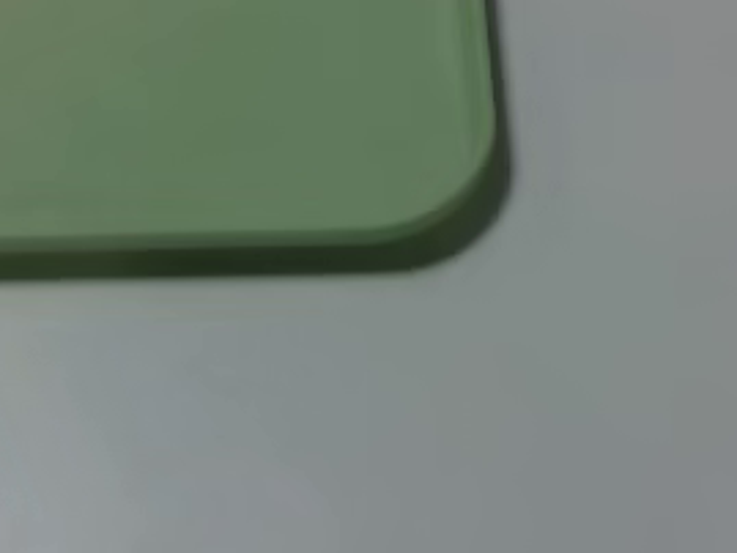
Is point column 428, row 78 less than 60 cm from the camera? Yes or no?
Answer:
Yes.
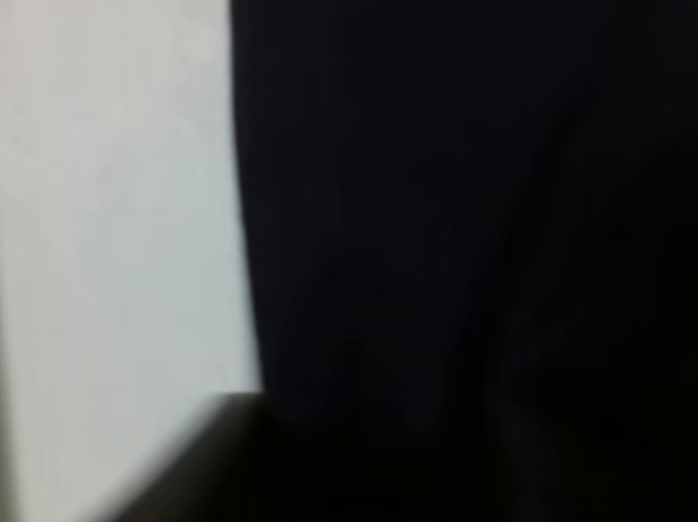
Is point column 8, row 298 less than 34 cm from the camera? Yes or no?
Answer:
Yes.
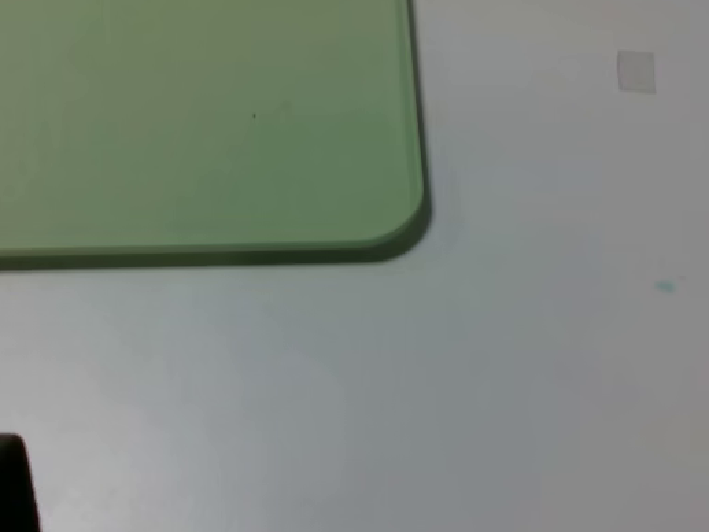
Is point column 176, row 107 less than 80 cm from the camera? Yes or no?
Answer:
Yes.
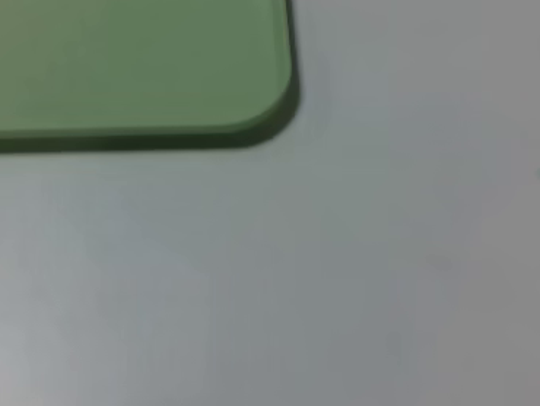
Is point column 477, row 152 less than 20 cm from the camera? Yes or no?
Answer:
No.
